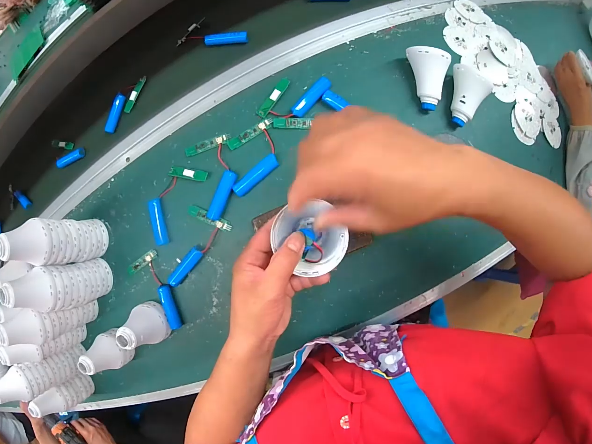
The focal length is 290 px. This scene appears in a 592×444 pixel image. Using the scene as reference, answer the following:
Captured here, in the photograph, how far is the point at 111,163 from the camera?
387mm

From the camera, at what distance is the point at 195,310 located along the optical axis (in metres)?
0.383

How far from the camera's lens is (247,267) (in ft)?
0.810

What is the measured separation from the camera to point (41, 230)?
0.819ft

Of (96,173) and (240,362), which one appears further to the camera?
(96,173)

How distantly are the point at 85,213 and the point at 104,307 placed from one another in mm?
169

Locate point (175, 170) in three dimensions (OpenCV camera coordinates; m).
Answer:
(-0.165, -0.074, 0.371)

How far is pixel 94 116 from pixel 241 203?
33.2 cm

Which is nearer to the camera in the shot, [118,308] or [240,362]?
[240,362]

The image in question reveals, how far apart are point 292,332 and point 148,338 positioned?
0.203 m

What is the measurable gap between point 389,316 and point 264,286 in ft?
0.742

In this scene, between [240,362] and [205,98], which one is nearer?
[240,362]

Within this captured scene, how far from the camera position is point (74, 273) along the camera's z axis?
30.8cm

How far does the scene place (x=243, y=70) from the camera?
369 millimetres

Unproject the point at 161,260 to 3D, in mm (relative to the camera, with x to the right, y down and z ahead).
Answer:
(-196, 55, 385)

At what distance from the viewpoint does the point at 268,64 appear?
36.6 centimetres

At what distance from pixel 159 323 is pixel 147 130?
0.291 m

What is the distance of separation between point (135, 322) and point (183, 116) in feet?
0.994

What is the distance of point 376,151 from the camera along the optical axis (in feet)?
0.509

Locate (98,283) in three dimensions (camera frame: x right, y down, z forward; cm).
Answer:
(-29.8, 9.2, 35.6)

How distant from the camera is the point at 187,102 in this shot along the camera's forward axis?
37.7 cm
